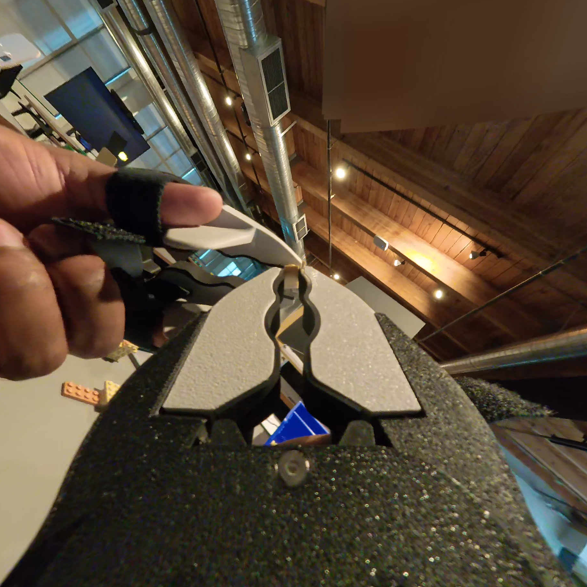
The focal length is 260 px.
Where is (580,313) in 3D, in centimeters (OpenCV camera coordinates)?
(314.1, 20.8, 287.0)

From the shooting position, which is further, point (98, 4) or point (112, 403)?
point (98, 4)

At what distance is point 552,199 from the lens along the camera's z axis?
7.368 feet

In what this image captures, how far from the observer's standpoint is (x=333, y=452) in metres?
0.053

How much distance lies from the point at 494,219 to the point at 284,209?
315.5 cm

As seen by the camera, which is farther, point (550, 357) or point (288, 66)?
point (288, 66)

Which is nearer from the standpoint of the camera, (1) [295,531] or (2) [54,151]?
(1) [295,531]

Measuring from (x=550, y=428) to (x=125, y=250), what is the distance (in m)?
6.749

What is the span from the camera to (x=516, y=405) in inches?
3.72

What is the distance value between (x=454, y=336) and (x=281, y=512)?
5.444m

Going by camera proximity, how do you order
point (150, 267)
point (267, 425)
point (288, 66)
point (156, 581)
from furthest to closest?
point (288, 66) → point (267, 425) → point (150, 267) → point (156, 581)

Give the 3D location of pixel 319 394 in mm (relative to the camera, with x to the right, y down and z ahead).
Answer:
(7, 27, 71)

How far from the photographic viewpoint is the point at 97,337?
10.8cm

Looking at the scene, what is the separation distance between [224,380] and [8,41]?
2.732 m

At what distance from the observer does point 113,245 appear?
0.367ft

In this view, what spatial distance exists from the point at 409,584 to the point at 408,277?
212.20 inches

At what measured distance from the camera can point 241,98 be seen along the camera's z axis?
173.99 inches

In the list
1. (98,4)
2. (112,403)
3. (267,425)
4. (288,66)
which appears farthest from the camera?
(98,4)

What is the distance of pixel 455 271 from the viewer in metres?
3.609

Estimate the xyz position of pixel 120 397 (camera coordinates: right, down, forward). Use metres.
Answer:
(-0.044, 0.026, 0.066)

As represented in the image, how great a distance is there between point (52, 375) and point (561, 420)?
639.9 centimetres

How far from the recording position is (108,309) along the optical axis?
107 millimetres

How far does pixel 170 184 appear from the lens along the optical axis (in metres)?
0.120
